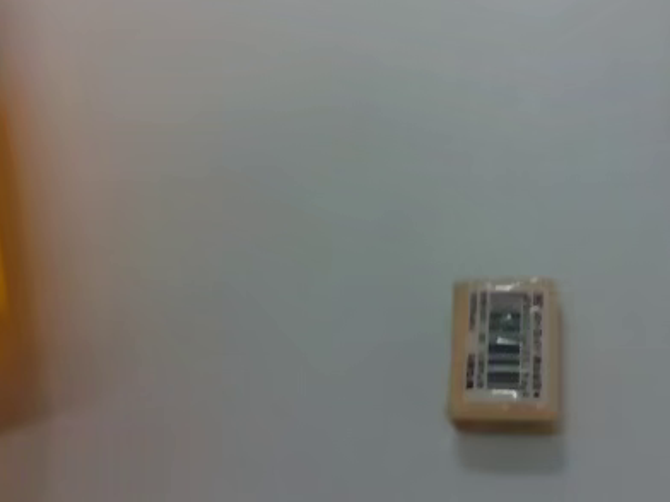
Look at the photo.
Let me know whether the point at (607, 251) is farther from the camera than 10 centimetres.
Yes
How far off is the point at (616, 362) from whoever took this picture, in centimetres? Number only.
22.7
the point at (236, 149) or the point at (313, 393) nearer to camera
point at (313, 393)
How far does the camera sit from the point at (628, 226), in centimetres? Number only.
24.0
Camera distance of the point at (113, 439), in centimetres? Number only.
25.2
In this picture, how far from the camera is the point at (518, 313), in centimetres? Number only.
22.6
